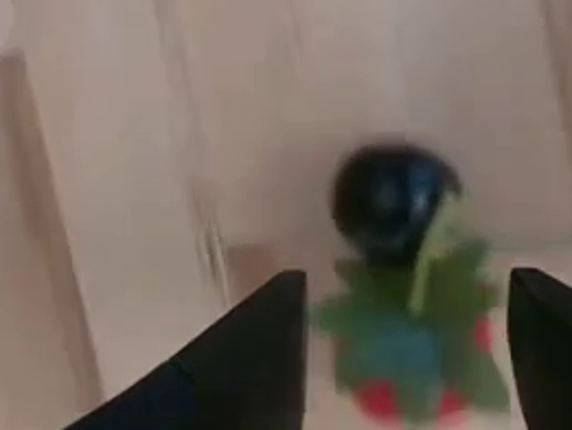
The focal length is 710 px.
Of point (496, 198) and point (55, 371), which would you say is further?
point (55, 371)

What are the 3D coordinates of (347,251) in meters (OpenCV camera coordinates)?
(0.014, 0.008, 0.160)

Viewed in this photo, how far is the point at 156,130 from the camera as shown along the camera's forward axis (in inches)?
6.78

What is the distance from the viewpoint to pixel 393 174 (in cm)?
14.4

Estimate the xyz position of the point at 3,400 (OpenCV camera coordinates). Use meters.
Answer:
(-0.079, 0.052, 0.210)

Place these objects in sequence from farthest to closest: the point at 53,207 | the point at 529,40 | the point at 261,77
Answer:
the point at 53,207 → the point at 261,77 → the point at 529,40

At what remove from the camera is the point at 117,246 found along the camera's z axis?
0.184m

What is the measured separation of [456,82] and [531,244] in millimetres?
37

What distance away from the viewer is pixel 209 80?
164 mm

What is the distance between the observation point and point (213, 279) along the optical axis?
0.175 metres

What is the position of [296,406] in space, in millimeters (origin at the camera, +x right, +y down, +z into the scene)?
(2, 25, 96)

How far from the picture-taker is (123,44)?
0.171m

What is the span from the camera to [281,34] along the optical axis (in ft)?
0.508

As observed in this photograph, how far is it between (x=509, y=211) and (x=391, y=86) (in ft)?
0.118

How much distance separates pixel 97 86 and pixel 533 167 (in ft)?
0.342

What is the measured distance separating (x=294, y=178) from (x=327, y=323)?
0.035 meters

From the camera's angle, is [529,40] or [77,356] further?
[77,356]

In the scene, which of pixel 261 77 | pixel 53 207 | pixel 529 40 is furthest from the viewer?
pixel 53 207

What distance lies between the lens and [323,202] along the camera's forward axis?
16.0 centimetres

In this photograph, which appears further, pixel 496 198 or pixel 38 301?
pixel 38 301

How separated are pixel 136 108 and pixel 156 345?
0.060m

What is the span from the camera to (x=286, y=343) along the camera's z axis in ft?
0.276
